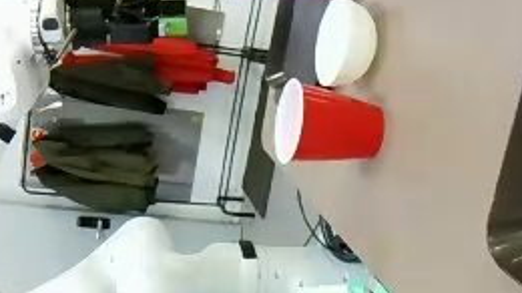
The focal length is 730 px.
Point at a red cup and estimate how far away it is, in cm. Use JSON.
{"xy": [320, 123], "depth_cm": 78.9}
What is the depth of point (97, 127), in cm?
434.3
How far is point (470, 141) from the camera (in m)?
0.655
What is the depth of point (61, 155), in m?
4.196
